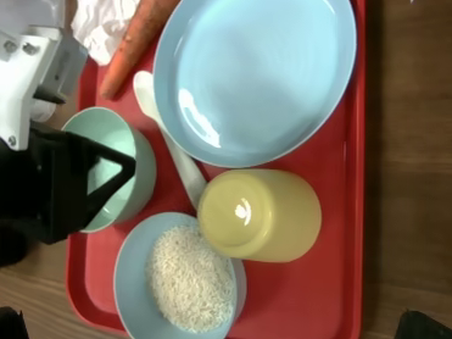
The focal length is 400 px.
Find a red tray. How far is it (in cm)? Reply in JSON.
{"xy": [297, 327], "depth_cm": 31.1}
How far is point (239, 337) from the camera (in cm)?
33.3
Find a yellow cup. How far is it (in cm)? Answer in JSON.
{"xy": [258, 207], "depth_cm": 24.4}
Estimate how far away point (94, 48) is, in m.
0.410
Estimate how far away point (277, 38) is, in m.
0.339
